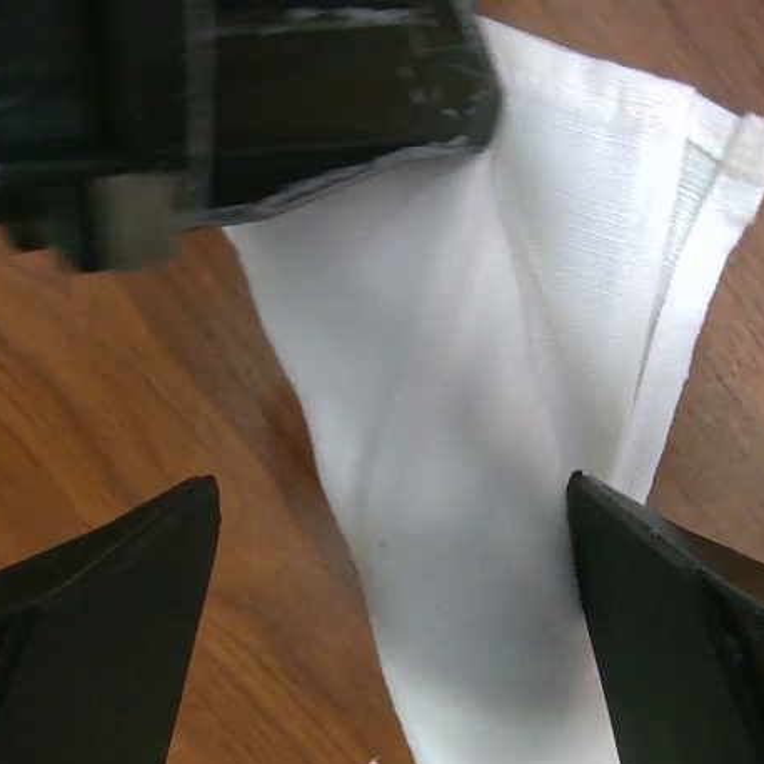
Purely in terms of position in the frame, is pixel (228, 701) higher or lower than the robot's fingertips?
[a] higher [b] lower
b
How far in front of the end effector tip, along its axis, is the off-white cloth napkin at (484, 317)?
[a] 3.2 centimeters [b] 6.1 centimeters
a
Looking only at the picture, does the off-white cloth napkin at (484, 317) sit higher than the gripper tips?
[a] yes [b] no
a
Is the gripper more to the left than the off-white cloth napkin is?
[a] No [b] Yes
b
